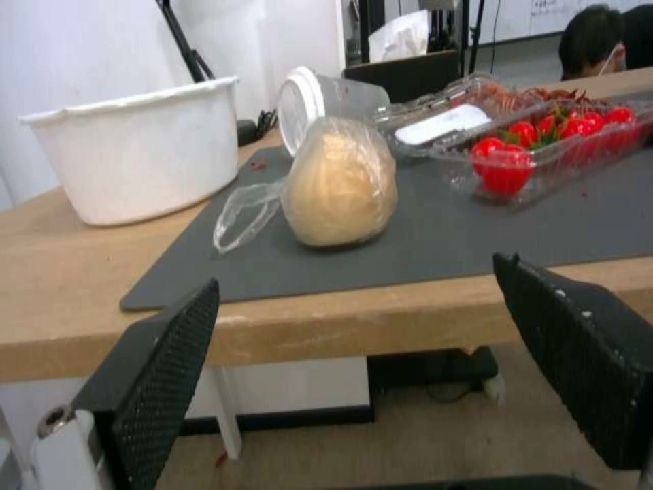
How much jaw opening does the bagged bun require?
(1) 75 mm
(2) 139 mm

1

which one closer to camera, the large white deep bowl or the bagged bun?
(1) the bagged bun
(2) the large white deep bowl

1

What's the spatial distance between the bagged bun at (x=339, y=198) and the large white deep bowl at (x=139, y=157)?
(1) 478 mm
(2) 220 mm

2

